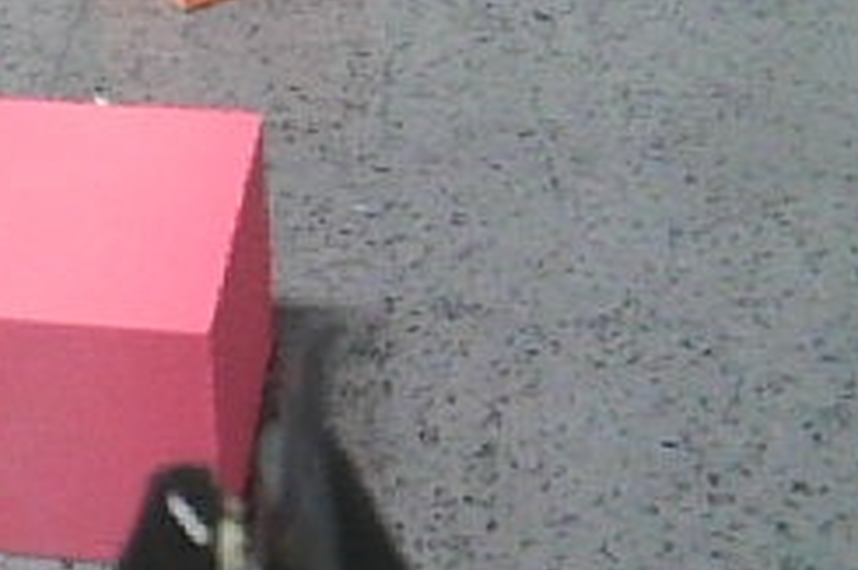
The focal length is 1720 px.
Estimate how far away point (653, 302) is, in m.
0.361
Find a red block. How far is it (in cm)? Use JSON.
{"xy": [61, 302], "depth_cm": 28.2}
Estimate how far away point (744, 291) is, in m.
0.363
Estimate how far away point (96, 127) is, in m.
0.320
